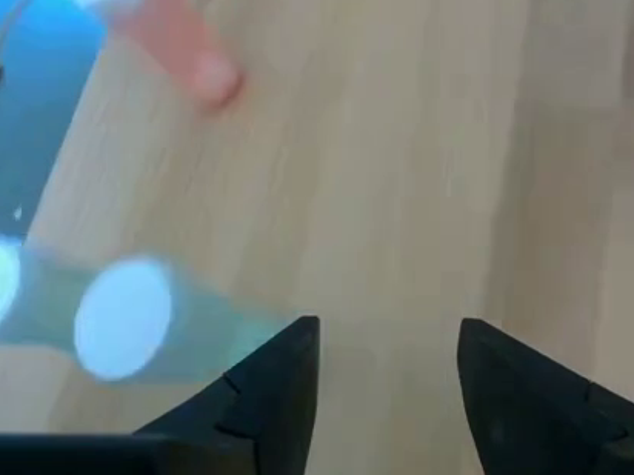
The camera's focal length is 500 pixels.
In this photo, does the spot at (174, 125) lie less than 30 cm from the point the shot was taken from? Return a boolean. true
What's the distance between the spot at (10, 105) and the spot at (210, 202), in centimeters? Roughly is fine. 242
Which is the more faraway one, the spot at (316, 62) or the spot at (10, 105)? spot at (10, 105)
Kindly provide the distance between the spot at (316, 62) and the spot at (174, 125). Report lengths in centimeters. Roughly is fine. 6
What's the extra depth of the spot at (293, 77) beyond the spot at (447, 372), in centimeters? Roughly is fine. 6
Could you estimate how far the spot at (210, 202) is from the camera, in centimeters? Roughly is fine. 19
